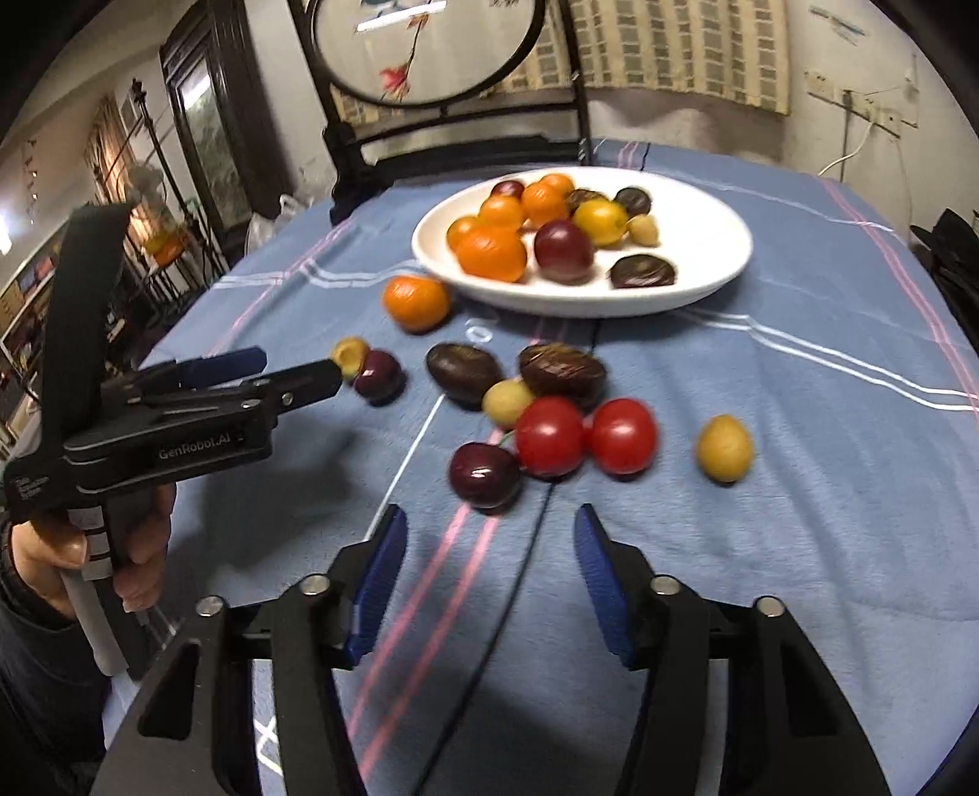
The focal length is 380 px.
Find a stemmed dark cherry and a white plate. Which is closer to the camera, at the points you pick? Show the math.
Stemmed dark cherry: at (484, 477), depth ≈ 13.9 cm
White plate: at (704, 245), depth ≈ 23.1 cm
Depths: 13.9 < 23.1
Closer: stemmed dark cherry
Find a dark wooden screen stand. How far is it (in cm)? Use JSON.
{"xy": [455, 155], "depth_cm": 39.9}
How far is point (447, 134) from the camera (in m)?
0.960
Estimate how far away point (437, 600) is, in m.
0.130
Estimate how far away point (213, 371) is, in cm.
17.9
